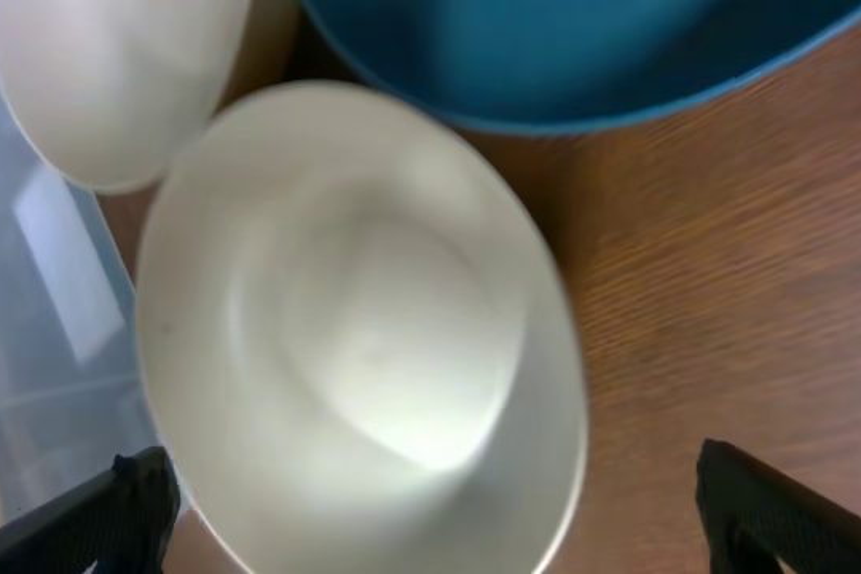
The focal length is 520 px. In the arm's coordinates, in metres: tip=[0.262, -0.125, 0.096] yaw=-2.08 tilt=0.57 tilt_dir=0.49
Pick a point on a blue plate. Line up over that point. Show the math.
Blue plate: at (557, 66)
Spot straight below the gripper: (553, 358)
Error right in the picture: about -0.005 m
Error up in the picture: about 0.098 m
Picture right, in the arm's axes = (cos(yaw), sin(yaw)) = (cos(-2.08), sin(-2.08)) = (-0.487, -0.873)
Picture up, in the arm's axes = (-sin(yaw), cos(yaw)) = (0.873, -0.487)
Move = error right * picture right + error up * picture up = -0.005 * (-0.487, -0.873) + 0.098 * (0.873, -0.487) = (0.088, -0.043) m
Goal = tip + move = (0.262, -0.125) + (0.088, -0.043) = (0.350, -0.168) m
Length of the move = sqrt(0.088^2 + (-0.043)^2) = 0.098 m
Lined up already (within 0.02 m)? 0.098 >= 0.02, so no
